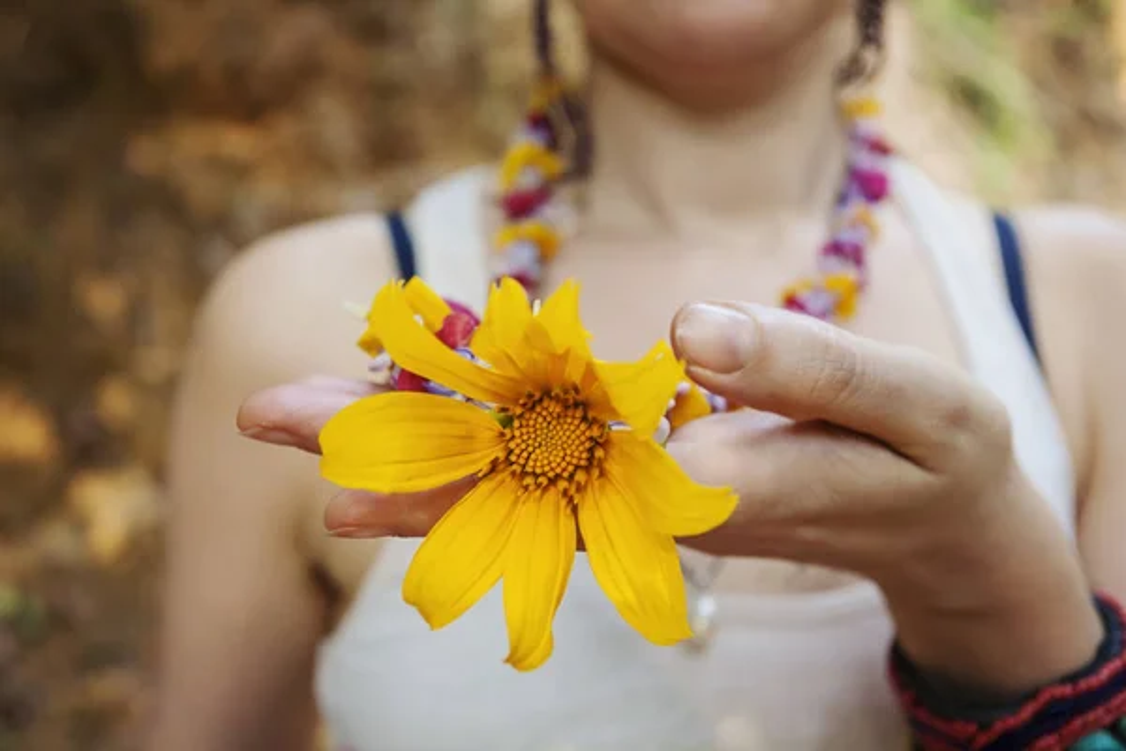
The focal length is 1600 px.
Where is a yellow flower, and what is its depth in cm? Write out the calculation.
Position in the image: (528, 468)
Edge pixels: (374, 325), (689, 633)
Size in the image = sqrt((689 - 374)^2 + (633 - 325)^2) = 441 px
Actual size: about 8.8 cm
Distance from the camera = focal length * actual size / size in the image = 1600 * 8.8 / 441 = 31.9 cm
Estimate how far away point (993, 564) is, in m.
0.39
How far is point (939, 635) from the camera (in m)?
0.42
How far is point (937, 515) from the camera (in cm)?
36.8
